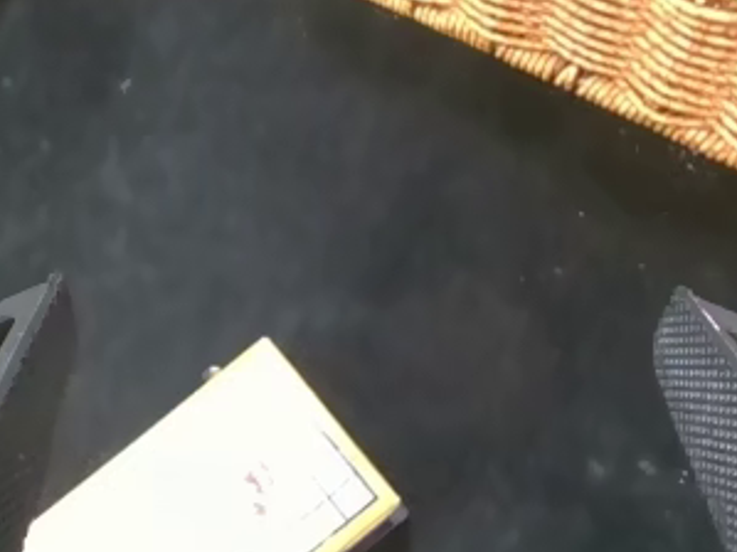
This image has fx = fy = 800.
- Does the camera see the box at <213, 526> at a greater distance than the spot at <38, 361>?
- Yes.
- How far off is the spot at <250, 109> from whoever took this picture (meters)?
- It's 0.285 m away.
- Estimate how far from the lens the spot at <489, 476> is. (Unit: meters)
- 0.218 m from the camera.
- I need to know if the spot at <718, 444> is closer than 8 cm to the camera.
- No.
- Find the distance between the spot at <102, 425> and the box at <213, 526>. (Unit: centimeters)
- It comes to 5.8 cm.
